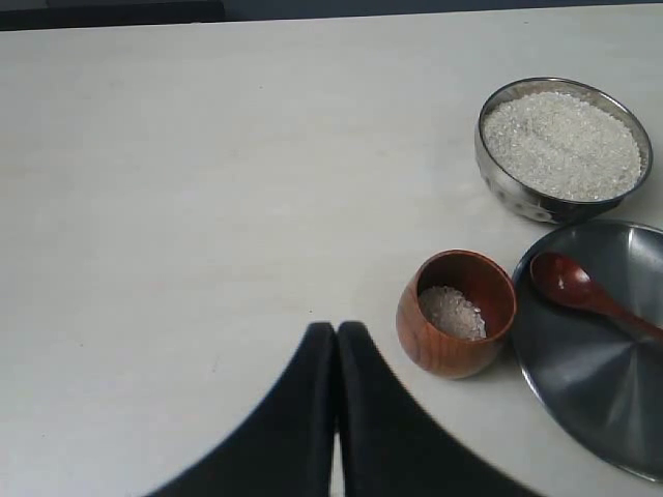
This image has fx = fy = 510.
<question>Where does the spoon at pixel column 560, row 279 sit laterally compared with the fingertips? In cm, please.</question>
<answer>Right: 18.4 cm</answer>
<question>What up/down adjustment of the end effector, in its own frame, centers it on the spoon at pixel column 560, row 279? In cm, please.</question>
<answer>Down: 11.3 cm</answer>
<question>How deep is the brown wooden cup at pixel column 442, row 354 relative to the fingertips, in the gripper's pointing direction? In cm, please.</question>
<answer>17.6 cm</answer>
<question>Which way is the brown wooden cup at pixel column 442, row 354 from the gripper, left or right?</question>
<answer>Right</answer>
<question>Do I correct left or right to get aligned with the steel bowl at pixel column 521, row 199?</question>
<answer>Right</answer>
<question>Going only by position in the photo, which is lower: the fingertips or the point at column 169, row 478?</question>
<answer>The point at column 169, row 478</answer>
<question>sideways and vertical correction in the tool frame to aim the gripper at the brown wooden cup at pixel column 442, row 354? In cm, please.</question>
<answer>Right: 7.1 cm, then down: 12.0 cm</answer>
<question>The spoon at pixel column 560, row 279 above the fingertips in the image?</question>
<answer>Yes</answer>
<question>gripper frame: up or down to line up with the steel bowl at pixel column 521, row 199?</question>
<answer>Down</answer>
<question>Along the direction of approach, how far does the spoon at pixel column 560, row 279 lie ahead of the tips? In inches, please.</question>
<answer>10.6 in</answer>
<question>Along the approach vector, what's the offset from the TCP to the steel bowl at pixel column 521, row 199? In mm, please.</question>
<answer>287 mm</answer>
